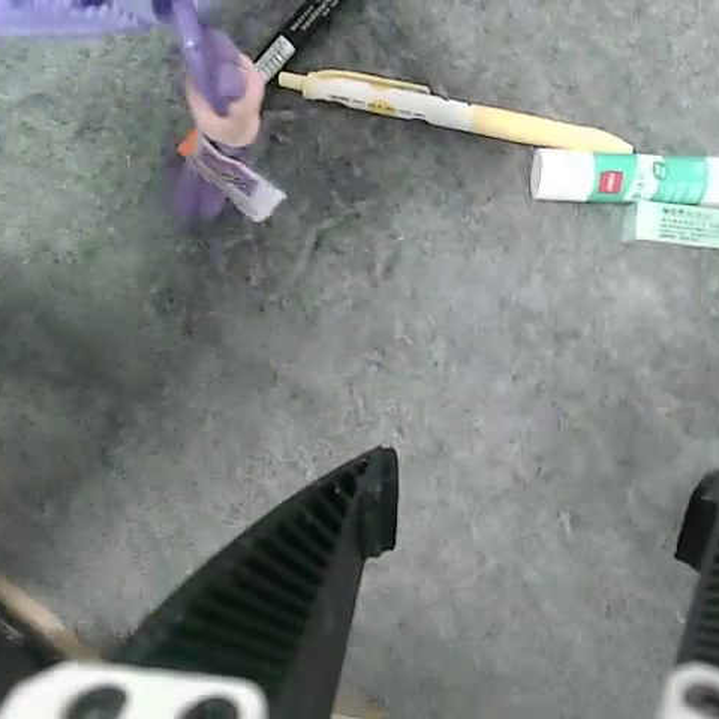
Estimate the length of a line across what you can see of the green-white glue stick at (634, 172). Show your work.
Real size ≈ 1.8 cm
Endpoints: (633, 201), (635, 155)
Size in pixels = √((635 − 633)² + (201 − 155)²) = 46 px
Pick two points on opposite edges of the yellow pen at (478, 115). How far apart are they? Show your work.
Real size ≈ 14.5 cm
Endpoints: (278, 74), (632, 147)
Size in pixels = √((632 − 278)² + (147 − 74)²) = 361 px
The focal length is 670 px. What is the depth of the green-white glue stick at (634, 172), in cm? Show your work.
Depth = focal length × real size ÷ size in pixels = 670 × 1.8 ÷ 46 = 26.2 cm
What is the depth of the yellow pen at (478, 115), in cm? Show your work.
Depth = focal length × real size ÷ size in pixels = 670 × 14.5 ÷ 361 = 26.9 cm
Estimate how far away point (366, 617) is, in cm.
27.2
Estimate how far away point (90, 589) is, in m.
0.262
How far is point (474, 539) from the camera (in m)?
0.277
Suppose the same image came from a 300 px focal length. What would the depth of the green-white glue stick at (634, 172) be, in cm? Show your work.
Depth = focal length × real size ÷ size in pixels = 300 × 1.8 ÷ 46 = 11.7 cm
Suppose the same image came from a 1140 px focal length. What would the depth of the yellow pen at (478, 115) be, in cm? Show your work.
Depth = focal length × real size ÷ size in pixels = 1140 × 14.5 ÷ 361 = 45.8 cm
